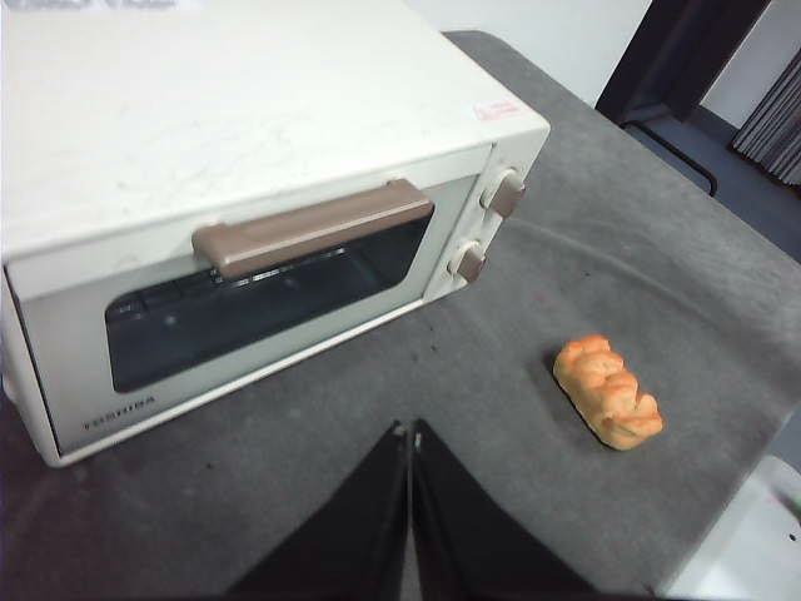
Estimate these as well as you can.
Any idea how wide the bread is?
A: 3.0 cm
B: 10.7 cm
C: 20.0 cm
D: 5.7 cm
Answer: D
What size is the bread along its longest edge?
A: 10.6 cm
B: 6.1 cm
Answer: A
